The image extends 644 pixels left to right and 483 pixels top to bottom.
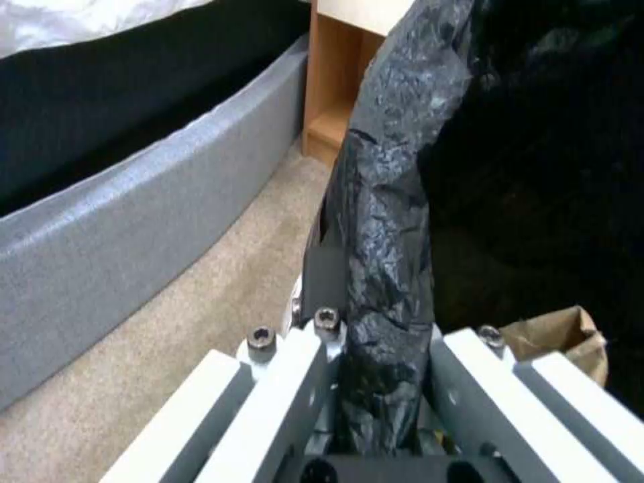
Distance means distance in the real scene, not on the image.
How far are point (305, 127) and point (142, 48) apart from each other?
0.453 metres

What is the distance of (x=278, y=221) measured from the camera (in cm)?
72.1

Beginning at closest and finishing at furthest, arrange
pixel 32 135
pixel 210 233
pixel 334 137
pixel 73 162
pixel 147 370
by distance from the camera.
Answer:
pixel 32 135
pixel 73 162
pixel 147 370
pixel 210 233
pixel 334 137

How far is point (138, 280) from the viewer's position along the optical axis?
20.72 inches

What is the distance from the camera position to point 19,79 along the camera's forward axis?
353 mm

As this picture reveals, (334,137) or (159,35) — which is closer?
(159,35)

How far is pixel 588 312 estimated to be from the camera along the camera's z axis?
0.680 feet

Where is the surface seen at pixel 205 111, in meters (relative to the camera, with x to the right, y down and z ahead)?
(-0.211, -0.175, 0.591)

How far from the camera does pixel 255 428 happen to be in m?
0.066

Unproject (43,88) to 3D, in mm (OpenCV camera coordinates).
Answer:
(-321, -132, 374)

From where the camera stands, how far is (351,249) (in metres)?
0.097

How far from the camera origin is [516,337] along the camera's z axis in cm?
21.0

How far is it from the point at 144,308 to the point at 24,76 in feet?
0.977

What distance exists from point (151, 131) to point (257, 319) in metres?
0.285

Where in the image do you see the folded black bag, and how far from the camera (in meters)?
[386, 269], 0.094 meters

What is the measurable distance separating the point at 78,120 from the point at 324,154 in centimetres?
55.8

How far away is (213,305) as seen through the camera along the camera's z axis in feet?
1.883

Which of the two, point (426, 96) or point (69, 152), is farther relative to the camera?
point (69, 152)
